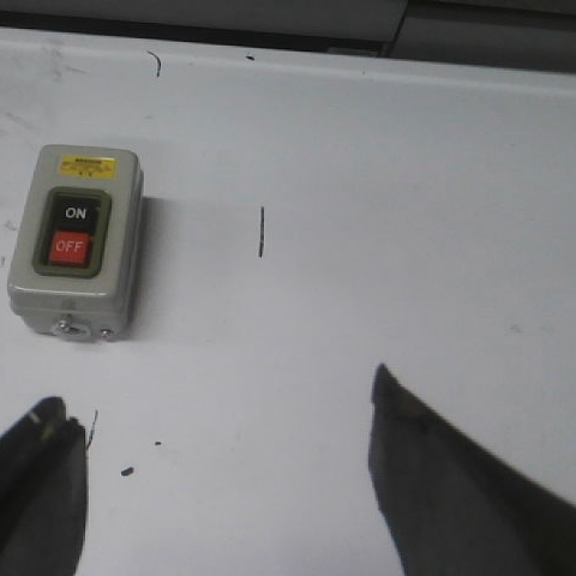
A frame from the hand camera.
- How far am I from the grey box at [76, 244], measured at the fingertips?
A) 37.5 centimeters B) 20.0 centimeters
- B) 20.0 centimeters
